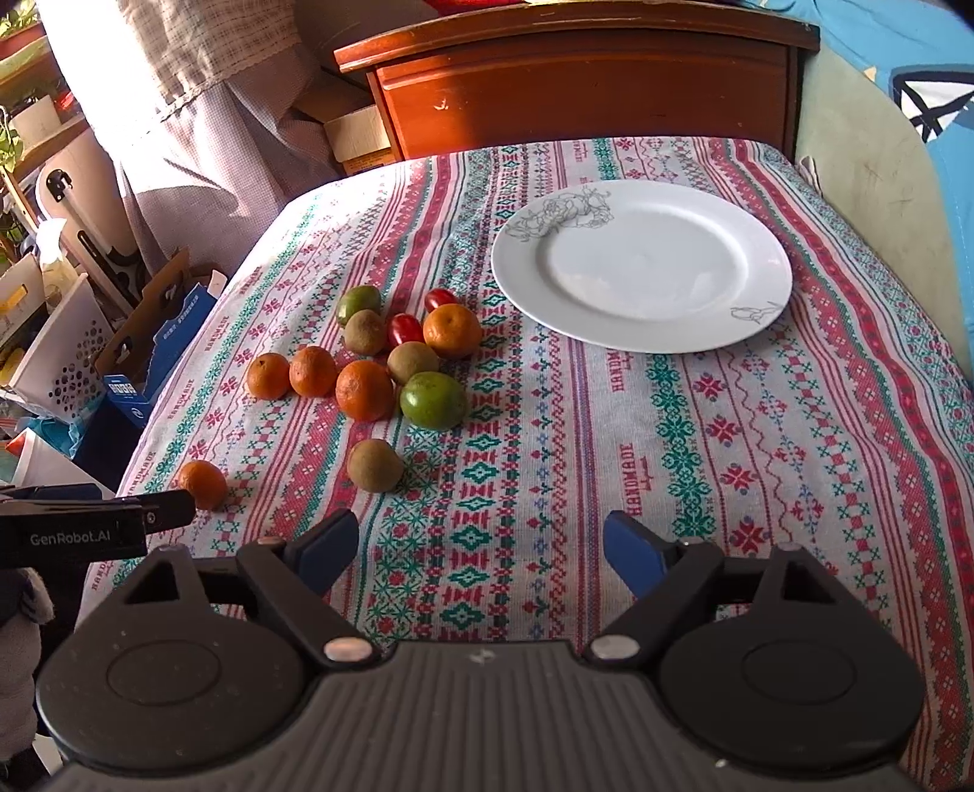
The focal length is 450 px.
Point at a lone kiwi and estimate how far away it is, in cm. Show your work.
Pixel: (374, 464)
Edges: (353, 446), (395, 488)
Apparent size = √((395 − 353)² + (488 − 446)²) = 59 px
Real size ≈ 2.7 cm
Distance from the camera = focal length × real size / apparent size = 450 × 2.7 / 59 = 20.6 cm
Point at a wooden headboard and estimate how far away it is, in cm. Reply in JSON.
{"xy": [584, 80], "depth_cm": 35.1}
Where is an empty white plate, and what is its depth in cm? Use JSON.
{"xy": [641, 268], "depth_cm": 27.4}
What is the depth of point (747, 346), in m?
0.223
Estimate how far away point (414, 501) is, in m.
0.206
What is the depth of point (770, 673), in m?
0.044
